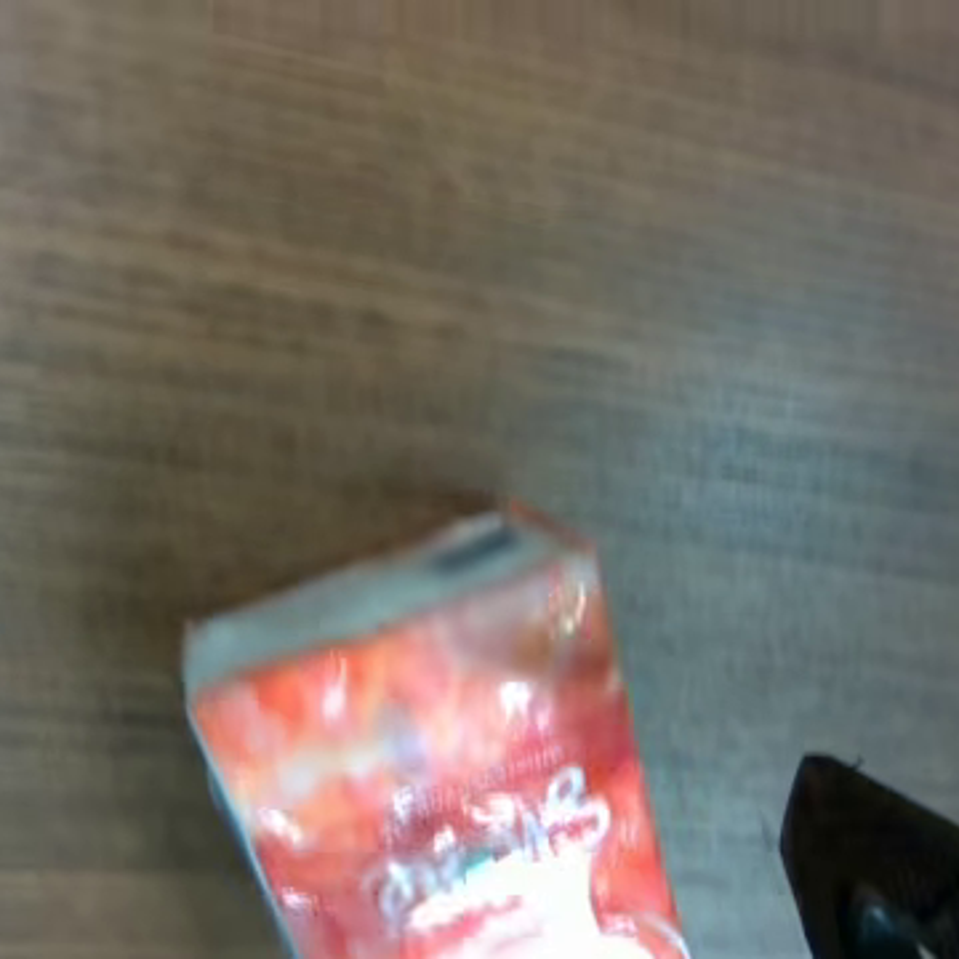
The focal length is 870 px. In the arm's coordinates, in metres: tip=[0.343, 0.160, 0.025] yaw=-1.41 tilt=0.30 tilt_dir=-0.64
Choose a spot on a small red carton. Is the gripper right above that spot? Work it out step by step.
Small red carton: pixel (419, 733)
Going straight down, the gripper lands at: (363, 781)
Error right in the picture ≈ 0.007 m
Error up in the picture ≈ 0.005 m
Picture right, in the arm's axes = (cos(yaw), sin(yaw)) = (cos(-1.41), sin(-1.41)) = (0.160, -0.987)
Picture up, in the arm's axes = (-sin(yaw), cos(yaw)) = (0.987, 0.160)
Move = error right · picture right + error up · picture up = 0.007 · (0.160, -0.987) + 0.005 · (0.987, 0.160) = (0.006, -0.006) m
Goal = tip + move = (0.343, 0.160) + (0.006, -0.006) = (0.349, 0.154) m
Distance to move = √(0.006² + (-0.006)²) = 0.008 m
Lined up (within 0.02 m)? 0.008 < 0.02, so yes
